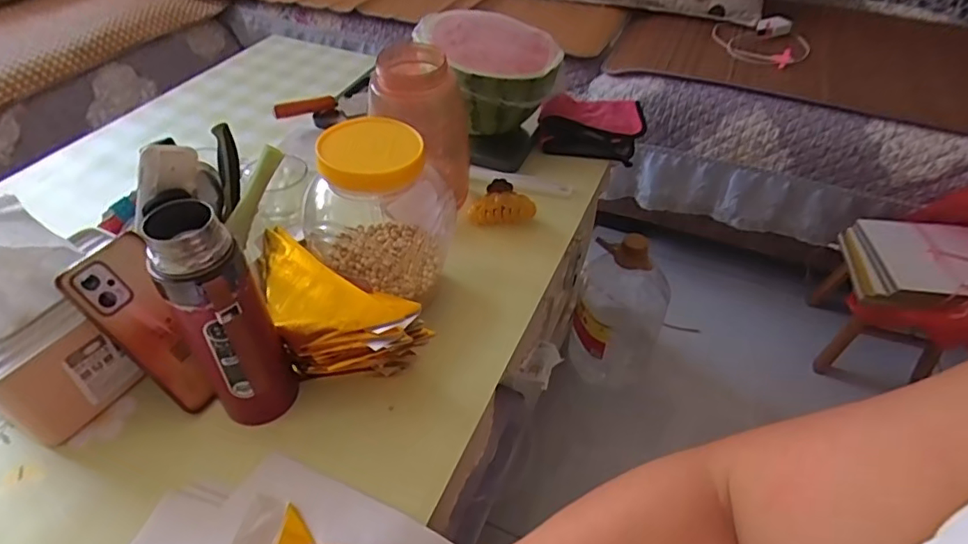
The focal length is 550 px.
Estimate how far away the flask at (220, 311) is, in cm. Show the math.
Endpoints: (162, 204), (282, 415)
Real size ~ 19.6 cm
Apparent size = sqrt((282 - 162)**2 + (415 - 204)**2) = 243 px
Depth = focal length * real size / apparent size = 550 * 19.6 / 243 = 44.4 cm
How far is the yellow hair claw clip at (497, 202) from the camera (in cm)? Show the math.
Endpoints: (468, 210), (536, 209)
Real size ~ 8.9 cm
Apparent size = sqrt((536 - 468)**2 + (210 - 209)**2) = 68 px
Depth = focal length * real size / apparent size = 550 * 8.9 / 68 = 72.0 cm
